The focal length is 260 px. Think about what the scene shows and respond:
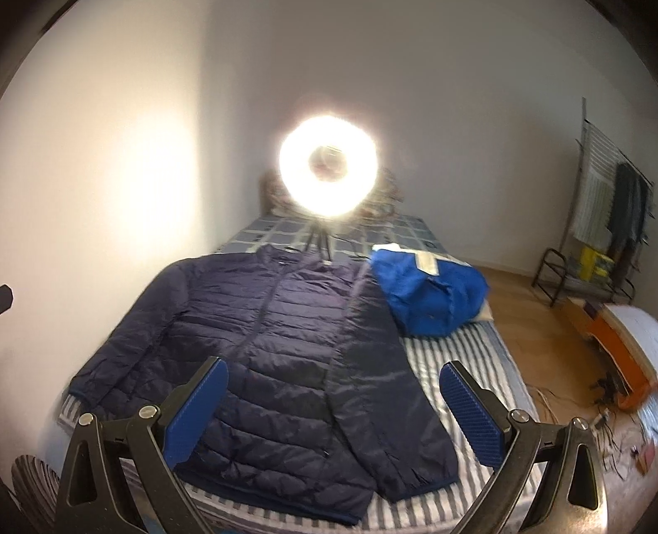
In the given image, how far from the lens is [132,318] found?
36.3 cm

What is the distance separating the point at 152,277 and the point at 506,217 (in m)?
2.17

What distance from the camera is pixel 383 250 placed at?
0.72m

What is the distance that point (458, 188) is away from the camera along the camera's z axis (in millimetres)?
1623

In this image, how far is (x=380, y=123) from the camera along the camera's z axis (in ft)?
4.94

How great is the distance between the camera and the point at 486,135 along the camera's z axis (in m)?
1.39

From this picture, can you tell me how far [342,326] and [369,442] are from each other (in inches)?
10.40

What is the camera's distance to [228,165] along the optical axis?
2.935ft

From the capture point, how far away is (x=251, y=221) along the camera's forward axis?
1.25m

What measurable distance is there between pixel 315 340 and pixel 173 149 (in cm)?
61.3

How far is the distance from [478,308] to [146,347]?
2.308 ft

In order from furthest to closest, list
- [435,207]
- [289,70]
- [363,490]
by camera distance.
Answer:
1. [435,207]
2. [289,70]
3. [363,490]

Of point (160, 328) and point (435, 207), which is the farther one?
point (435, 207)

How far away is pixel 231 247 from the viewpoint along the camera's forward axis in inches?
38.67

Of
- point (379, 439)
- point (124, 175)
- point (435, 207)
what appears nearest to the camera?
point (379, 439)

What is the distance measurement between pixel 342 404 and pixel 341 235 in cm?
89.2

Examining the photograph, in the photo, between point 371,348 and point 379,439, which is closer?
point 379,439

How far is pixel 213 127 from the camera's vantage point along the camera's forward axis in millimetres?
721

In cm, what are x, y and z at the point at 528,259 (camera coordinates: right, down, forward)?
(171.2, -9.0, 174.2)

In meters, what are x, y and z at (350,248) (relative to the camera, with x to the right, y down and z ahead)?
(0.090, -0.077, 1.061)

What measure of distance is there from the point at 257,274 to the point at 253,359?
316mm

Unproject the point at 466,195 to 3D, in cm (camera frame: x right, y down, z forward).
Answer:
(98.9, -52.7, 163.7)

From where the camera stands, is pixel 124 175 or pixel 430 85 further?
pixel 430 85
